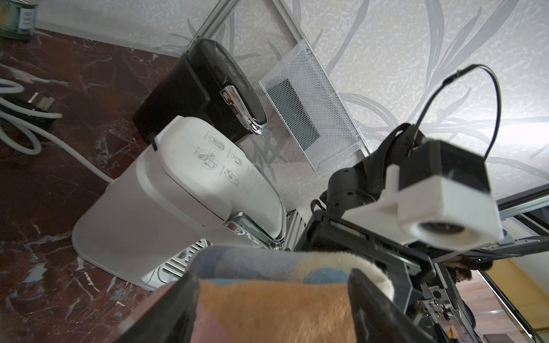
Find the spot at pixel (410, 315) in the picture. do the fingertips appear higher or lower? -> higher
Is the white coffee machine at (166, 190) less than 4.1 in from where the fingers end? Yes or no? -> no
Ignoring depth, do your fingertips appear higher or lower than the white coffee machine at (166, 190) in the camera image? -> lower
